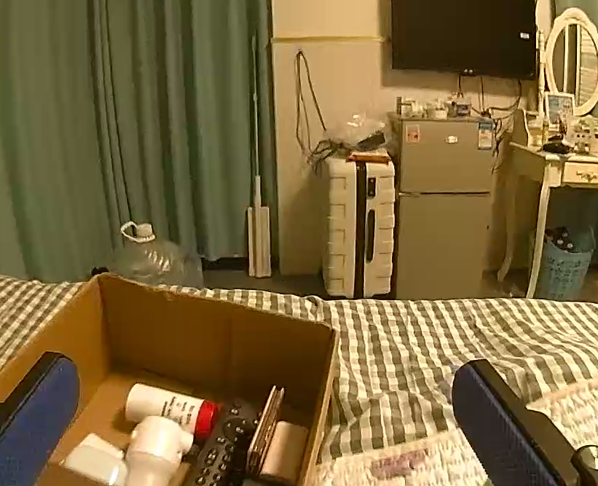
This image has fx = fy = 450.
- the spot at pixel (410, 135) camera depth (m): 1.7
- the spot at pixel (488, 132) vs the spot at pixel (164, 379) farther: spot at pixel (488, 132)
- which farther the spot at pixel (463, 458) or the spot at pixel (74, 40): spot at pixel (74, 40)
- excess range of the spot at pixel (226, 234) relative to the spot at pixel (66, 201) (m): 0.5
